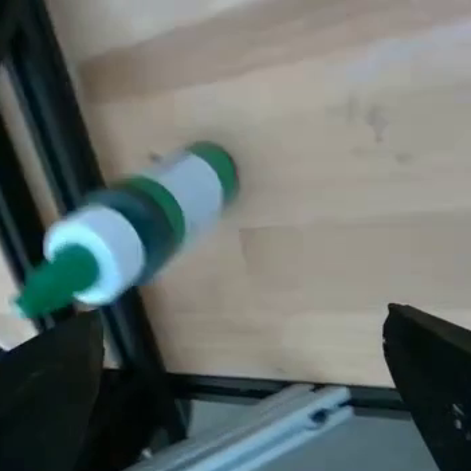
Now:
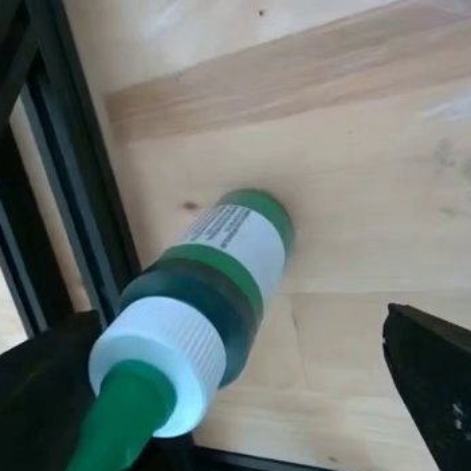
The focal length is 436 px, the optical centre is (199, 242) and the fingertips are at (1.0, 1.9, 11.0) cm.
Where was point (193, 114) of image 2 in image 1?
[155, 77]
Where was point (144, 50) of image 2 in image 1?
[111, 22]
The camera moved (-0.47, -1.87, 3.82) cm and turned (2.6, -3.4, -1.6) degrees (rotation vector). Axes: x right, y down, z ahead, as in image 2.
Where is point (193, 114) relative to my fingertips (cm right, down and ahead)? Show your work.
Match in image 1: (155, 77)
Lens distortion: small, but the parallax is too slight for a reliable depth
Depth by eye ≈ 18.0 cm
Right of the camera = (x − centre x) × depth ÷ focal length = (193 − 199) × 18.0 ÷ 436 = -0.2 cm
Down from the camera = (y − centre y) × depth ÷ focal length = (114 − 242) × 18.0 ÷ 436 = -5.3 cm
Offset = (right, down, depth) − fingertips = (-0.2, -5.3, 18.0) − (1.0, 1.9, 11.0) = (-1.2, -7.2, 7.0) cm
If I closed now, would that point be between the fingertips? no
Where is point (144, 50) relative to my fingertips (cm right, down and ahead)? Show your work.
Match in image 1: (111, 22)
Lens distortion: small
Without the rotation = (111, 22) rotated by (-2.6, 3.4, 1.6) degrees = (145, 46)
Parallax in y = 46 − 50 = -4 px, too small to triangulate
Depth by eye ≈ 17.9 cm
Right of the camera = (x − centre x) × depth ÷ focal length = (144 − 199) × 17.9 ÷ 436 = -2.3 cm
Down from the camera = (y − centre y) × depth ÷ focal length = (50 − 242) × 17.9 ÷ 436 = -7.9 cm
Offset = (right, down, depth) − fingertips = (-2.3, -7.9, 17.9) − (1.0, 1.9, 11.0) = (-3.3, -9.8, 6.9) cm
If I closed now, would that point be between the fingertips? no
